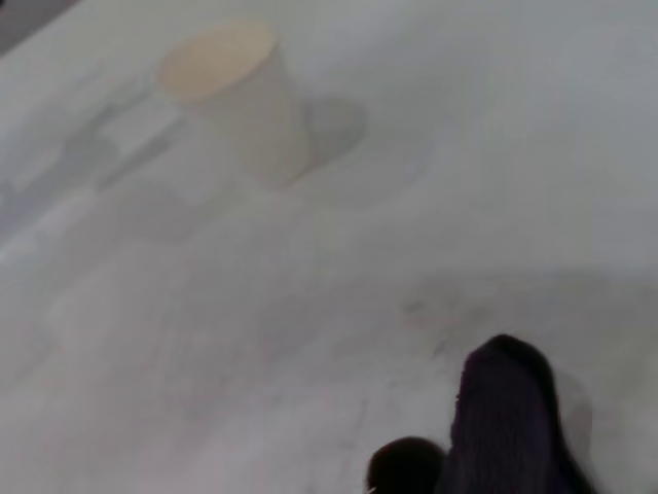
the cup @ (242, 98) distance to camera (mm) = 322
est. distance the point at (470, 347) to the cup @ (242, 98) (mm) = 168
greater camera distance (the table @ (155, 341), the point at (470, 347)) = table @ (155, 341)
farther object (the point at (449, 15) | the point at (524, 215)) = point at (449, 15)
estimated depth of the point at (52, 451) (mm) = 319
farther from camera (the point at (33, 80) vs the point at (191, 429)) = point at (33, 80)
the point at (334, 211) z distance from camera (mm) = 357
